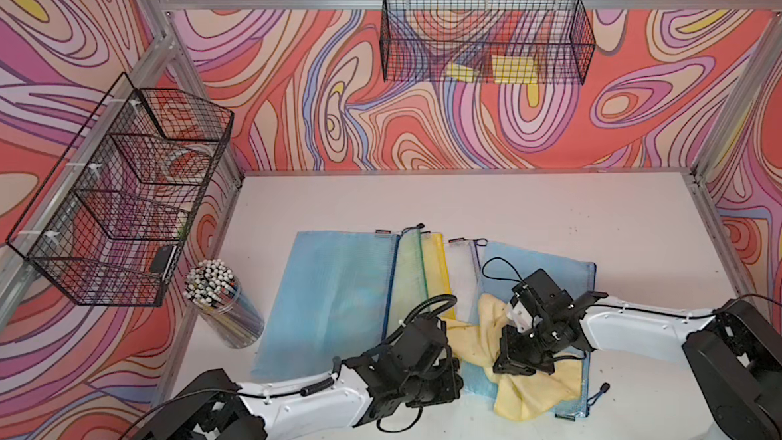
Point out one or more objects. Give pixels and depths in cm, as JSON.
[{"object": "yellow sponge in basket", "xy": [515, 68], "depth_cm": 93.2}, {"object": "blue document bag", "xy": [333, 294], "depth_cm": 101.3}, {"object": "clear pencil holder cup", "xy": [212, 288], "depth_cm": 80.9}]
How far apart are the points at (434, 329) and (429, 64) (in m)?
0.589
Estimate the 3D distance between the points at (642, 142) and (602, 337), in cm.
72.4
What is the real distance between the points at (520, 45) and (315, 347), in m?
0.743
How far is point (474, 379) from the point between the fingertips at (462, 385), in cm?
3.3
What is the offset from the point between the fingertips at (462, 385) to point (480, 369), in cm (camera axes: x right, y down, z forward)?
3.5, -1.7, 3.3
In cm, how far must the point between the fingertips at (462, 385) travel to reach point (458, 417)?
5.6
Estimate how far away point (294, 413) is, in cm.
50.2
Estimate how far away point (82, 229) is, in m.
0.703
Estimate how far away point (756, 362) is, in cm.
51.9
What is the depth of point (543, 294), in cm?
75.6
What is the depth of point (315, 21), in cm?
96.9
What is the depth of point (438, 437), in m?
0.838
